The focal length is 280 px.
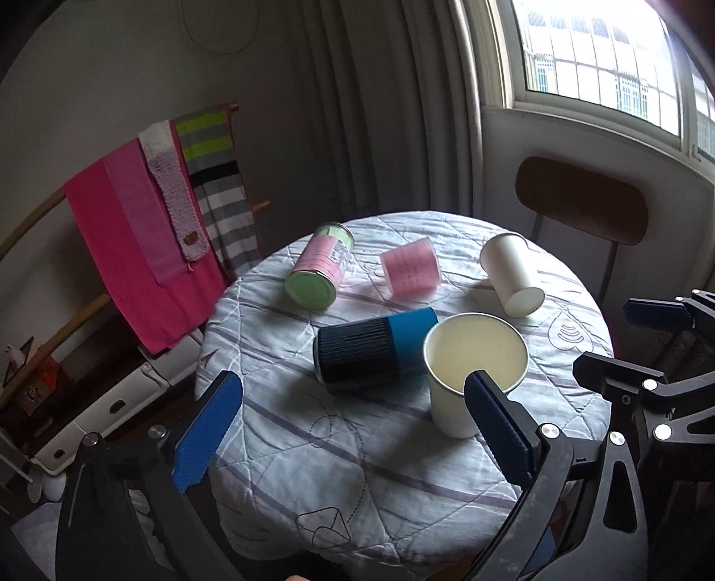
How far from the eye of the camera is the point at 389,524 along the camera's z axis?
14.7 centimetres

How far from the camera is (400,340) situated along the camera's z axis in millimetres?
219

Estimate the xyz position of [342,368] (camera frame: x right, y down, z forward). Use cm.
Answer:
(-0.7, 6.0, 21.9)

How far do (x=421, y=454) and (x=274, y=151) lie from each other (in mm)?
1326

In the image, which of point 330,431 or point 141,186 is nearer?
point 330,431

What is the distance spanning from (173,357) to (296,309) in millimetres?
961

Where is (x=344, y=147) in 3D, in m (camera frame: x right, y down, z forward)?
(-0.032, -0.667, 1.123)

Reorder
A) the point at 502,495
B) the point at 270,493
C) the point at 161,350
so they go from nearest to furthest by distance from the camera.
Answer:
the point at 502,495 < the point at 270,493 < the point at 161,350

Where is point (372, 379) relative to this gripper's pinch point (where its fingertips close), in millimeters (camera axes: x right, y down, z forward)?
(18, 36, 92)

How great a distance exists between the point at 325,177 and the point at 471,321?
1.335 metres

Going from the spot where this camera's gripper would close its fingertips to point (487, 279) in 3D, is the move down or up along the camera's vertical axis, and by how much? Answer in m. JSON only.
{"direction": "up", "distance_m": 0.055}

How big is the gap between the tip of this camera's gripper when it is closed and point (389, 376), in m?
0.102

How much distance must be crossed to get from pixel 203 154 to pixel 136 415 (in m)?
1.220

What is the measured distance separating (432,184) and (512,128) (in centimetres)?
36.3

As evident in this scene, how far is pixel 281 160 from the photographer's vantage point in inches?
46.78

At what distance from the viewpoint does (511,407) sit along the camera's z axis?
0.076m

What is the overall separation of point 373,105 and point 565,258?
900 mm

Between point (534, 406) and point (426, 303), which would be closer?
point (534, 406)

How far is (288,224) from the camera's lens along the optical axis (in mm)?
1327

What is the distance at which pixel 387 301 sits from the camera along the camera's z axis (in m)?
0.346

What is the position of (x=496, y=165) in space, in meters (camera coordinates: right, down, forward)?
(0.486, -0.433, 0.755)

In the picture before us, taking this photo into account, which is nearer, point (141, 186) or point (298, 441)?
point (298, 441)

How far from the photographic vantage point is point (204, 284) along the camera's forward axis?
38.60 inches

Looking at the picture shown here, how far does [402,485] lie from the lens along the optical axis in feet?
0.560

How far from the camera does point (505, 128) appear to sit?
0.663m

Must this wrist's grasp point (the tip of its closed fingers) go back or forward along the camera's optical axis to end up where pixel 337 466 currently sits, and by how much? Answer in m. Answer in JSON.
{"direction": "forward", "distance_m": 0.061}

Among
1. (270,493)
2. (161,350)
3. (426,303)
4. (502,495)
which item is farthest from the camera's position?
(161,350)
